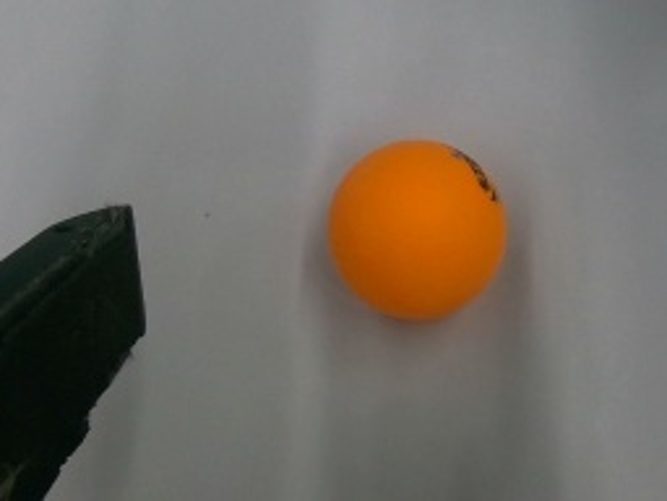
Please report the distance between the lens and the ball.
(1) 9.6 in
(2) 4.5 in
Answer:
(2)
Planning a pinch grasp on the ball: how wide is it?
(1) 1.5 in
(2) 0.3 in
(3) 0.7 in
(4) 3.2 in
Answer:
(1)
